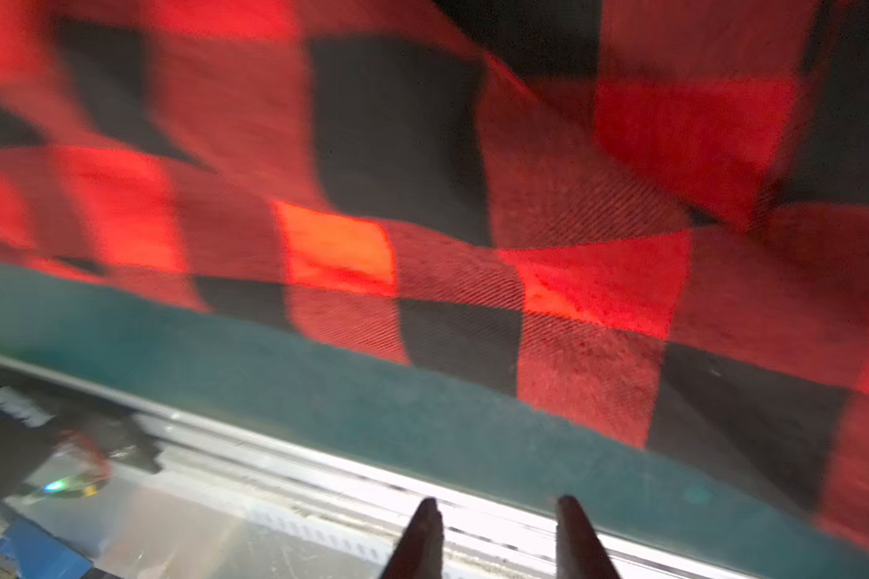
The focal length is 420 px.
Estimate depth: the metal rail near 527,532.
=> 23.4 cm
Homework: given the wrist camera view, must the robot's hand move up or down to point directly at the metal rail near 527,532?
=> down
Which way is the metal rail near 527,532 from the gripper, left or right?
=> right
